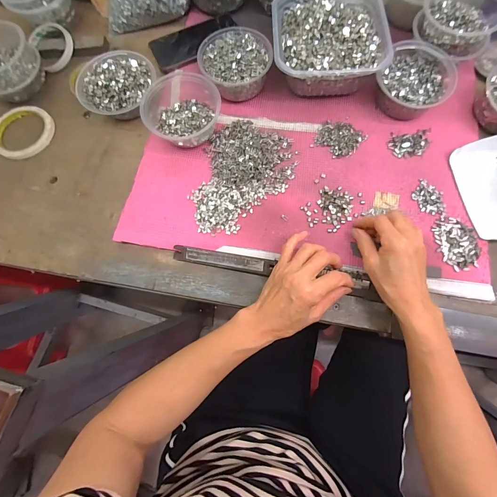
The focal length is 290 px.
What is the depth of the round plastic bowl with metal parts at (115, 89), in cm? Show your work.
Endpoints: (75, 80), (155, 80)
Actual size ~ 13.2 cm
Size in the image = 155 - 75 = 80 px
Depth = focal length * actual size / size in the image = 290 * 13.2 / 80 = 47.9 cm
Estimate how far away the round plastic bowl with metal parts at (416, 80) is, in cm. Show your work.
Endpoints: (375, 79), (457, 79)
Actual size ~ 12.9 cm
Size in the image = 457 - 375 = 82 px
Depth = focal length * actual size / size in the image = 290 * 12.9 / 82 = 45.6 cm
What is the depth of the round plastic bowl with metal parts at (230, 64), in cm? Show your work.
Endpoints: (197, 61), (273, 61)
Actual size ~ 12.5 cm
Size in the image = 273 - 197 = 76 px
Depth = focal length * actual size / size in the image = 290 * 12.5 / 76 = 47.7 cm
